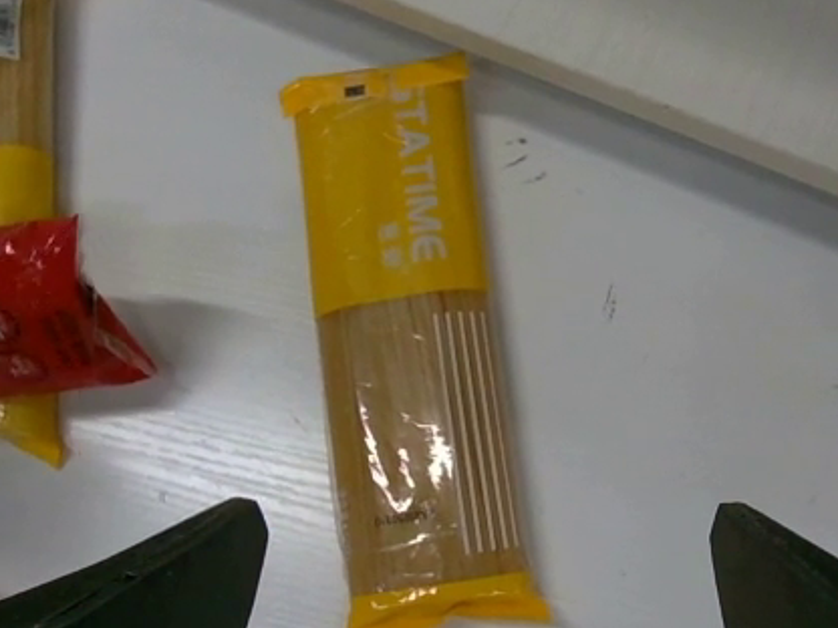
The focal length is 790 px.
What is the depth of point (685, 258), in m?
0.394
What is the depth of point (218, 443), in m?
0.373
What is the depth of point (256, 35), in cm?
41.6
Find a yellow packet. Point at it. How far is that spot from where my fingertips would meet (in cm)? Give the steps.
Where the fingertips would meet: pixel (484, 518), depth ~ 14.9 cm
Yellow packet: pixel (424, 467), depth ~ 34.8 cm
Ahead = object depth - fingertip depth = 34.8 - 14.9 = 19.9 cm
Right of the fingertips ~ -3.4 cm
Down from the fingertips ~ 0.3 cm
Straight-line distance = sqrt(ahead**2 + right**2 + down**2) = sqrt(19.9**2 + (-3.4)**2 + 0.3**2) = 20.2 cm
